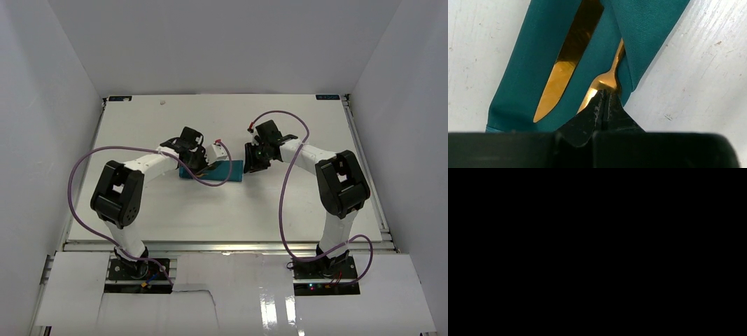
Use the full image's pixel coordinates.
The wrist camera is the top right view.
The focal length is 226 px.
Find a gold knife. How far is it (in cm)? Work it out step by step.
Pixel: (571, 54)
Endpoints: (563, 42), (584, 51)
Size in the image = sqrt((584 - 563)**2 + (51 - 42)**2) = 23 px
Real size ~ 1.5 cm
Distance from the camera = focal length * real size / size in the image = 226 * 1.5 / 23 = 14.7 cm
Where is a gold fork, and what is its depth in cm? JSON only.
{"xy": [606, 78], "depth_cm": 16.2}
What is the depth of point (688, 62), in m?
0.160
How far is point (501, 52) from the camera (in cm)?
17.4
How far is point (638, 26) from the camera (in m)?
0.143
